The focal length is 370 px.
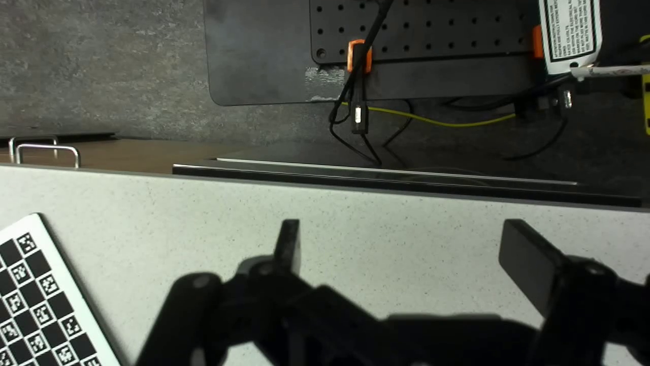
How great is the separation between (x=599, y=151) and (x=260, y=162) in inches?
48.13

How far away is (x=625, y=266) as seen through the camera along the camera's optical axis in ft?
1.296

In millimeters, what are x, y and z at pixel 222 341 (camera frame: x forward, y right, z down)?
(116, -32, 49)

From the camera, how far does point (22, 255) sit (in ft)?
1.661

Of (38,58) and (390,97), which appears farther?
(38,58)

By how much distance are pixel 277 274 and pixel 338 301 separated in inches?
1.05

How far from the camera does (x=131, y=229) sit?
0.481 metres

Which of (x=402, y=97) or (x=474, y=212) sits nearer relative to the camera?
(x=474, y=212)

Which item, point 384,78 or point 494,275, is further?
point 384,78

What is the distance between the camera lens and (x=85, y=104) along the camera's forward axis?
158.7cm

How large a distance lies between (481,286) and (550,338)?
0.376m

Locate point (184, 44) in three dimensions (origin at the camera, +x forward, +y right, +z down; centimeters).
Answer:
(148.1, -56.2, -55.3)

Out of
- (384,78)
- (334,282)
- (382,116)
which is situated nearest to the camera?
(334,282)

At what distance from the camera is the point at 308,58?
512 mm

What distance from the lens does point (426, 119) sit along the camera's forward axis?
1.333 m

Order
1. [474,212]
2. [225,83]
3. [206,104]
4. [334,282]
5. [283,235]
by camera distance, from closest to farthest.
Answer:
[283,235] < [474,212] < [334,282] < [225,83] < [206,104]

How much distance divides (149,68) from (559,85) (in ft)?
4.961

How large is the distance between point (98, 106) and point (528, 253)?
5.944 feet

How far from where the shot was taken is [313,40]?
1.634ft

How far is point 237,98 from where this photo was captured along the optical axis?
0.537 meters

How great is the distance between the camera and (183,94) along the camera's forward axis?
151.9 centimetres

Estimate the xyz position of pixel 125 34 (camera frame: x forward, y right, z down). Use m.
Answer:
(1.508, -0.811, -0.604)

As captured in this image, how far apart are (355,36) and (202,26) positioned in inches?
46.55
